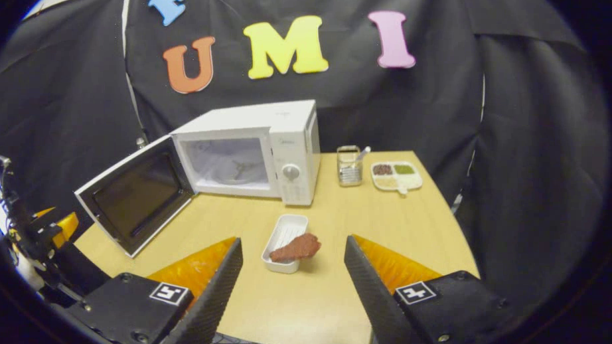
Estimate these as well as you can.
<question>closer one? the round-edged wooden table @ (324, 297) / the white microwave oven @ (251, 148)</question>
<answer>The round-edged wooden table.</answer>
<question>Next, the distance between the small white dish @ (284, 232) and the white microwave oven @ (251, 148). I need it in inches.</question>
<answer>Approx. 15.8 inches.</answer>
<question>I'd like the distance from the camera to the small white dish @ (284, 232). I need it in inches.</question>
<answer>Approx. 19.3 inches.</answer>
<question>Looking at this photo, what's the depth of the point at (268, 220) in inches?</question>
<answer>Approx. 21.6 inches.</answer>
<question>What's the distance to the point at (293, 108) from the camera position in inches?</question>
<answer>Approx. 24.7 inches.</answer>
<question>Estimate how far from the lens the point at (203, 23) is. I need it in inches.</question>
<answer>Approx. 26.8 inches.</answer>
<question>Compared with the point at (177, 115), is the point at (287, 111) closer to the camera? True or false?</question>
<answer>True.</answer>
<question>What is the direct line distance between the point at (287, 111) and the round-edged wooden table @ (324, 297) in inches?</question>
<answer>Approx. 21.7 inches.</answer>
